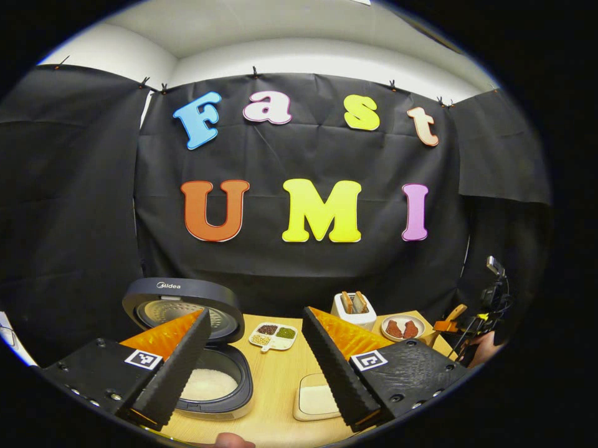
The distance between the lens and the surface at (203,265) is 761 mm.
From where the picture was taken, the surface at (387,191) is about 831 mm away.
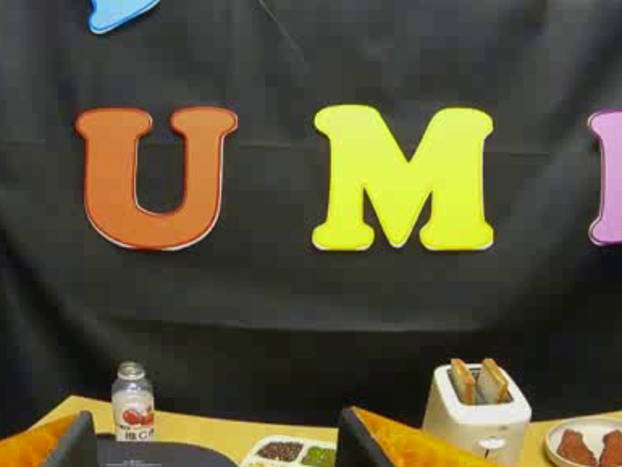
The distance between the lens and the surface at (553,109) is 893 mm.
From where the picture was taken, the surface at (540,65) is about 878 mm away.
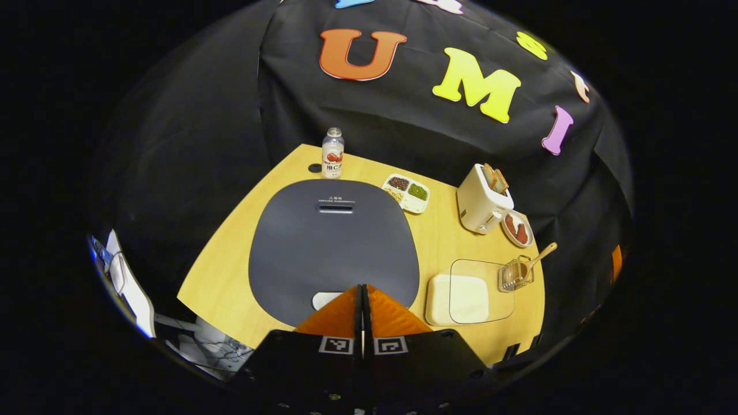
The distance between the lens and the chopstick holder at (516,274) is 327 mm.
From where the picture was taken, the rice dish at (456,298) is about 316 mm away.
